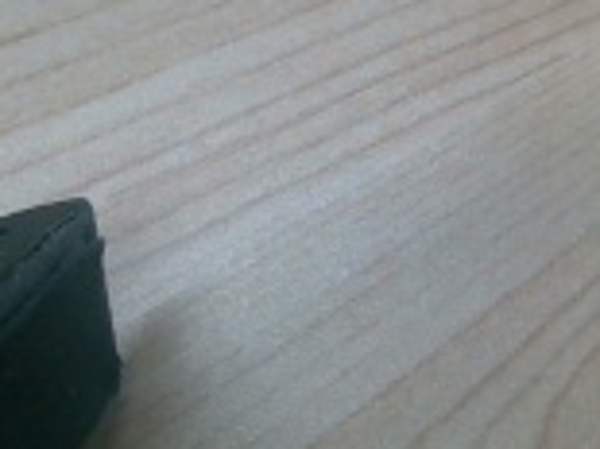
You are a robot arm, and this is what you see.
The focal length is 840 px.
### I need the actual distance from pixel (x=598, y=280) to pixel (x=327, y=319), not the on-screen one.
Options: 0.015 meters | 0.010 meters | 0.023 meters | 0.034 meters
0.034 meters

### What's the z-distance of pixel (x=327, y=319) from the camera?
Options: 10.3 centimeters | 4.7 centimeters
10.3 centimeters

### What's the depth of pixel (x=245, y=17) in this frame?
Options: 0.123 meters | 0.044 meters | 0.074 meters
0.123 meters

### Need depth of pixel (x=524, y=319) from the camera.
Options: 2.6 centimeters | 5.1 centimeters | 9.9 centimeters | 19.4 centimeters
9.9 centimeters

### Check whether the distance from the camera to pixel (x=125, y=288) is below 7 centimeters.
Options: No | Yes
No

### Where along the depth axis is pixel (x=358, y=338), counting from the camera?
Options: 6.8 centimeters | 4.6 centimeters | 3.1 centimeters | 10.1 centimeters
10.1 centimeters

